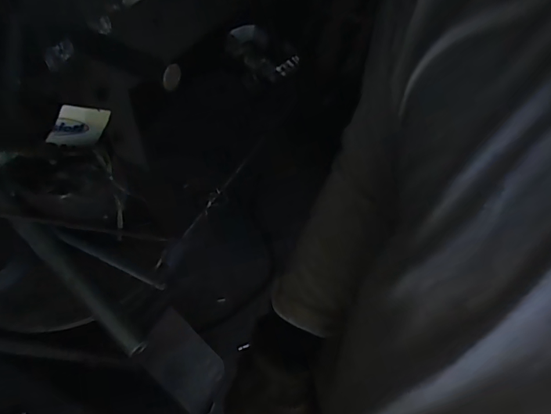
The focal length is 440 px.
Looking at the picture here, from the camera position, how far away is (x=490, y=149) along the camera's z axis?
18.8 centimetres

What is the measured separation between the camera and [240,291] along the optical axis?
1408 mm

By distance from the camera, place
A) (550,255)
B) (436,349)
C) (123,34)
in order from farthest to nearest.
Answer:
(123,34) > (436,349) > (550,255)

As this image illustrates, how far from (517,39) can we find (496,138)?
0.039 m

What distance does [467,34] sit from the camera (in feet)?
0.638

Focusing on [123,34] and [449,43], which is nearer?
[449,43]

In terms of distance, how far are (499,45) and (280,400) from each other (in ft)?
1.166

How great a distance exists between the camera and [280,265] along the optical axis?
148.6 cm

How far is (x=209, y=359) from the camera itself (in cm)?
114.4

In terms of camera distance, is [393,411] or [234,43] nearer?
[393,411]

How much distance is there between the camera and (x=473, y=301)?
200 mm

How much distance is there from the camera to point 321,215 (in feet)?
1.389

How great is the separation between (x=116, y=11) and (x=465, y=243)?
675mm

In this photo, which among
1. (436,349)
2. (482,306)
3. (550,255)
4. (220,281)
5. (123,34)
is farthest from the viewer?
(220,281)

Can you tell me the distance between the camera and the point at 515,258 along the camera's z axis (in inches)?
7.17

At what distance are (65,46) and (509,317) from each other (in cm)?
61.0

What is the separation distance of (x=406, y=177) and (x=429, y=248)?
47mm

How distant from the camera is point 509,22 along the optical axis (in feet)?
0.594

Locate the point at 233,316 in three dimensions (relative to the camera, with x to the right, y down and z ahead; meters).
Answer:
(-0.135, 0.353, 1.398)

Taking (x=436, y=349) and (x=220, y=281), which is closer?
(x=436, y=349)

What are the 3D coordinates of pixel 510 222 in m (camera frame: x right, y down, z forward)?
(0.097, 0.007, 0.183)

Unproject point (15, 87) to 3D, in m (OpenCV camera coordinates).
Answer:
(-0.367, -0.167, 0.621)

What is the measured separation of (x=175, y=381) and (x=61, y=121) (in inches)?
31.33
